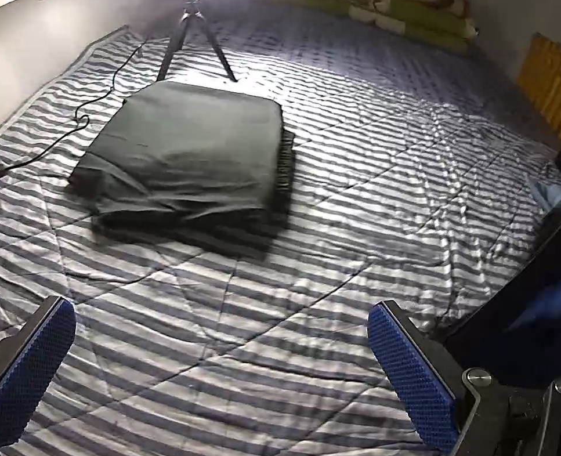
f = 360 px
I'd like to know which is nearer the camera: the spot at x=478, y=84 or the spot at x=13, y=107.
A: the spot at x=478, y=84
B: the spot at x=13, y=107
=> B
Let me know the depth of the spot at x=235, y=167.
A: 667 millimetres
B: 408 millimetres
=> B
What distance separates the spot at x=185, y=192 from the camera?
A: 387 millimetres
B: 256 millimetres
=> A
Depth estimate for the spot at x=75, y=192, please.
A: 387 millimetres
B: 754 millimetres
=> A
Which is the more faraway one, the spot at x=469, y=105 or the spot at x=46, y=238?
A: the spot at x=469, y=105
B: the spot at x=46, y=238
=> A
